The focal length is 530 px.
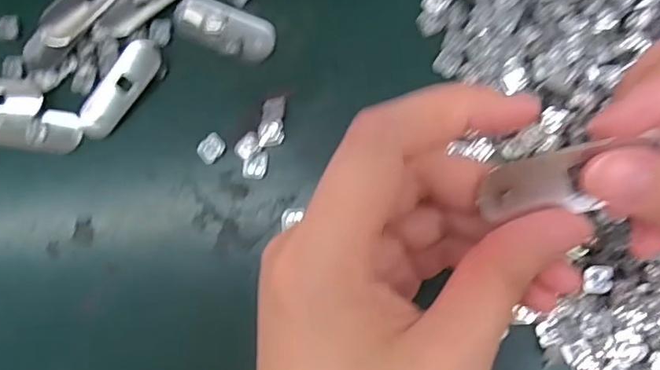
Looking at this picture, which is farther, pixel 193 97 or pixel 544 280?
pixel 193 97

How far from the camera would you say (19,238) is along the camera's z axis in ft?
0.818

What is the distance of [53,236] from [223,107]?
100 mm

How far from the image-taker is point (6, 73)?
253 mm

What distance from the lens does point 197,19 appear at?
0.804 feet

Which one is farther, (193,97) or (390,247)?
(193,97)

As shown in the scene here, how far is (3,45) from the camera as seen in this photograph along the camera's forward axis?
256 millimetres

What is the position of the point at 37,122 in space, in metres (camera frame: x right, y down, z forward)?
(-0.139, -0.030, 0.250)

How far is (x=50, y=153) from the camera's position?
25.1cm

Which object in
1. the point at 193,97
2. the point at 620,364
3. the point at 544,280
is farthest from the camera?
the point at 193,97

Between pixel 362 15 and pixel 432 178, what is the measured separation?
0.119 metres

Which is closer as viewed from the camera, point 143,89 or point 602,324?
point 602,324

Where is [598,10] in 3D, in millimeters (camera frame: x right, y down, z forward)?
(115, -75, 223)

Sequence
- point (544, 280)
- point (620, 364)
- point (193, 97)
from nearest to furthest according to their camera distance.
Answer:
point (544, 280) < point (620, 364) < point (193, 97)

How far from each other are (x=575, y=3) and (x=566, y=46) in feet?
0.066

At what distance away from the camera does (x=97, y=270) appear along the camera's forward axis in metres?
0.246

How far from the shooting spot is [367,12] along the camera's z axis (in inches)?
9.44

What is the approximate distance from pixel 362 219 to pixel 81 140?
0.178 metres

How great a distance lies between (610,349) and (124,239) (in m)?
0.216

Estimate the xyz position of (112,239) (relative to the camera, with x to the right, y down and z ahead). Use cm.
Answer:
(-10.2, 2.6, 24.7)

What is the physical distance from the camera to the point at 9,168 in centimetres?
25.2

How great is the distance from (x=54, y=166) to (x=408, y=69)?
172 mm

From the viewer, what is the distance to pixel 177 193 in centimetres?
24.3
